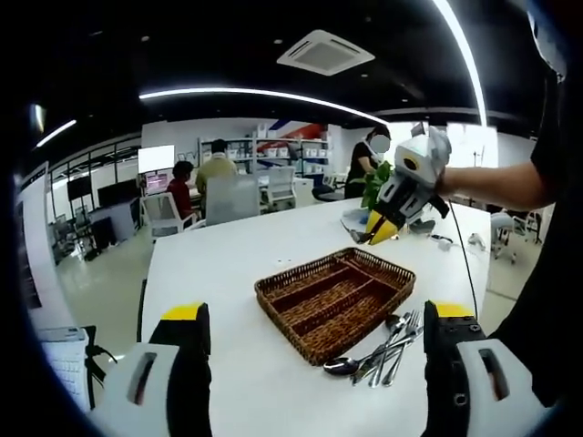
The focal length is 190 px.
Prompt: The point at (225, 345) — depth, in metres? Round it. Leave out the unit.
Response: 0.30

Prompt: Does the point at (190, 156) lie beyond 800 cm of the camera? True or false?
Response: false

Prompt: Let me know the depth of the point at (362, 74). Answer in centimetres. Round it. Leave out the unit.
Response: 283

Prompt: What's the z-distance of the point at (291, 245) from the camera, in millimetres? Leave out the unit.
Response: 772

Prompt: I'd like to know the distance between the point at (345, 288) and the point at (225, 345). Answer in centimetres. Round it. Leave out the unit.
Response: 33

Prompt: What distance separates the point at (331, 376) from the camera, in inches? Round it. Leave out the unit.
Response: 10

